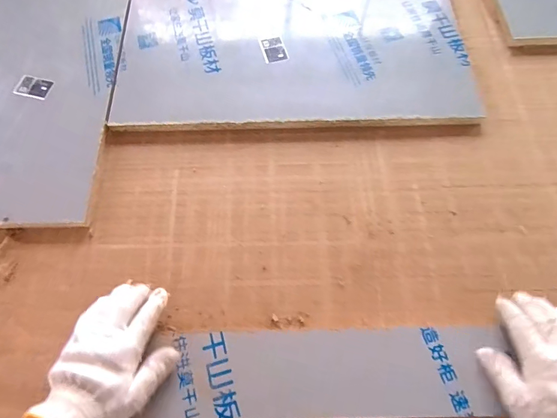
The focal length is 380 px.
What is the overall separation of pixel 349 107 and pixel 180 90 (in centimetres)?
27.8

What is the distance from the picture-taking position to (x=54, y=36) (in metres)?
0.661

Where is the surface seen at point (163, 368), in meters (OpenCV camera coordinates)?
(-0.130, 0.180, 0.424)

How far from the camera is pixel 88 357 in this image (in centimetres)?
39.2

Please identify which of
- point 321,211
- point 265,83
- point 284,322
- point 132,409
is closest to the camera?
point 132,409

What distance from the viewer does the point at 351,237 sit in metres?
0.535

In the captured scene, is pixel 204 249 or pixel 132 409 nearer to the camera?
pixel 132 409

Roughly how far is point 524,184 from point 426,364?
1.024 ft

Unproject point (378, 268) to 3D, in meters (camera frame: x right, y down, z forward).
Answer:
(0.135, 0.081, 0.518)

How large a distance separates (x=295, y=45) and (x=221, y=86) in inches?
6.00

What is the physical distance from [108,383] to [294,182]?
0.351 meters

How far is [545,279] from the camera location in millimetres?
520

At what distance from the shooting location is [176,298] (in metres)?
0.499

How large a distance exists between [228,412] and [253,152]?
14.08 inches

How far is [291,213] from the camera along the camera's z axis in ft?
1.800

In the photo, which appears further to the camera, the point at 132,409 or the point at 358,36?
the point at 358,36

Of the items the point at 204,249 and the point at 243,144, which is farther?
the point at 243,144

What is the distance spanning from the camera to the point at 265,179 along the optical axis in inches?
22.57

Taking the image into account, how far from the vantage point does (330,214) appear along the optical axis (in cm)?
55.0

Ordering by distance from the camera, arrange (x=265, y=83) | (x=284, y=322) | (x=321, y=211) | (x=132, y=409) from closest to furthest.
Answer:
(x=132, y=409), (x=284, y=322), (x=321, y=211), (x=265, y=83)

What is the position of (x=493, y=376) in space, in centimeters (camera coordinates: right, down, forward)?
(23.7, 18.5, 43.3)

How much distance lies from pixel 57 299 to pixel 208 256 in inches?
8.12

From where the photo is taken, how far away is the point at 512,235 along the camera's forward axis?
1.764 ft
